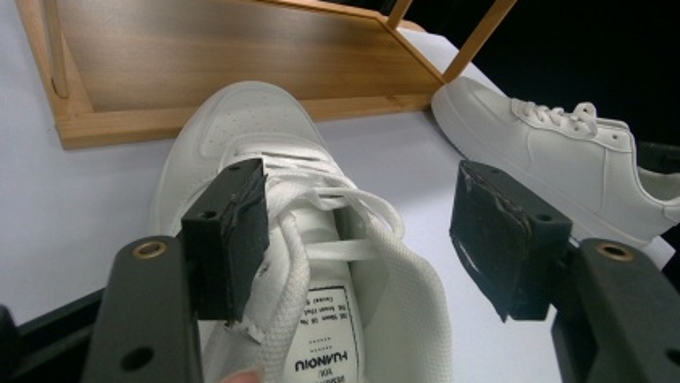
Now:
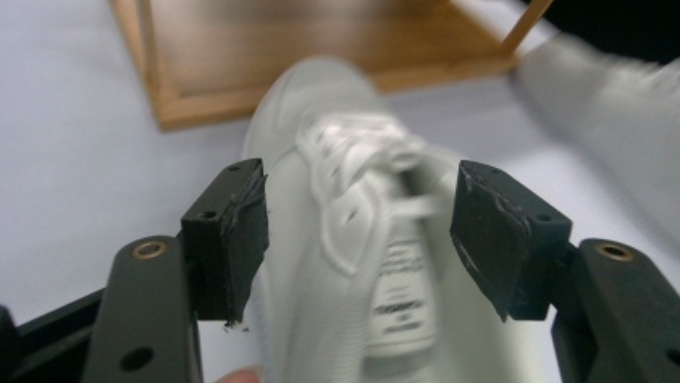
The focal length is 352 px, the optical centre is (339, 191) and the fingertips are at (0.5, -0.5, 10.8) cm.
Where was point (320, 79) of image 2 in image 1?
[255, 103]
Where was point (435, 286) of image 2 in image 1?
[359, 336]
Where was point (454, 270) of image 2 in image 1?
[385, 314]
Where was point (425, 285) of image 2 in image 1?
[348, 335]
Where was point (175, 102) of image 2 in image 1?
[85, 117]
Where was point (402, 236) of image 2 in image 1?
[327, 280]
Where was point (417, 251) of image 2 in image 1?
[341, 298]
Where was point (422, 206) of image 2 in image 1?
[351, 247]
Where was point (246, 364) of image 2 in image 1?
out of view
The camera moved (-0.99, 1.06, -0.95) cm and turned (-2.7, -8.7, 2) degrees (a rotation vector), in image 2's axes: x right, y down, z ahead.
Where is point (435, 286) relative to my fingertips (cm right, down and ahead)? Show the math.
In image 1: (359, 336)
Lens distortion: small
Corrected for the turn = (359, 336) rotated by (2.7, 8.7, -2) degrees = (417, 318)
Shift in y = 318 - 286 = 32 px
Pixels from centre = 318 - 191 = 127 px
Depth = (focal length * move down - pixels from centre * move ahead) / shift = (352 * 1.06 - 127 * (-0.95)) / 32 = (373.12 - (-120.65)) / 32 = 493.77 / 32 = 15.4 cm
Right of the camera = (x - centre x) * depth / focal length = (435 - 339) * 15.4 / 352 = 4.2 cm
Down from the camera = (y - centre y) * depth / focal length = (286 - 191) * 15.4 / 352 = 4.2 cm
Offset = (right, down, depth) - fingertips = (4.2, 4.2, 15.4) - (0.5, -0.5, 10.8) = (3.7, 4.7, 4.6) cm
Would the fingertips close on that exact spot? no
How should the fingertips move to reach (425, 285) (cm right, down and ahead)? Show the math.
In image 1: (348, 335)
Lens distortion: small
Corrected for the turn = (348, 335) rotated by (2.7, 8.7, -2) degrees = (406, 317)
Shift in y = 317 - 285 = 32 px
Pixels from centre = 317 - 191 = 126 px
Depth = (focal length * move down - pixels from centre * move ahead) / shift = (352 * 1.06 - 126 * (-0.95)) / 32 = (373.12 - (-119.7)) / 32 = 492.82 / 32 = 15.4 cm
Right of the camera = (x - centre x) * depth / focal length = (425 - 339) * 15.4 / 352 = 3.8 cm
Down from the camera = (y - centre y) * depth / focal length = (285 - 191) * 15.4 / 352 = 4.1 cm
Offset = (right, down, depth) - fingertips = (3.8, 4.1, 15.4) - (0.5, -0.5, 10.8) = (3.3, 4.6, 4.6) cm
Would the fingertips close on that exact spot? no
